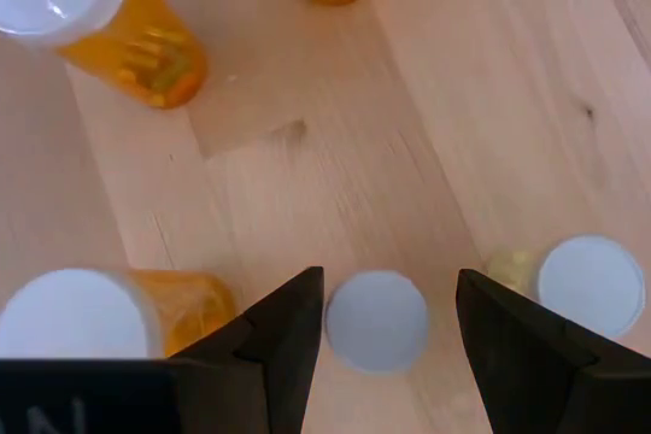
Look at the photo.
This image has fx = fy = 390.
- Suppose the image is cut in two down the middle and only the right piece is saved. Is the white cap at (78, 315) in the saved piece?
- no
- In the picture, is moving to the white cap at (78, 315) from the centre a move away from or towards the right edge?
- away from
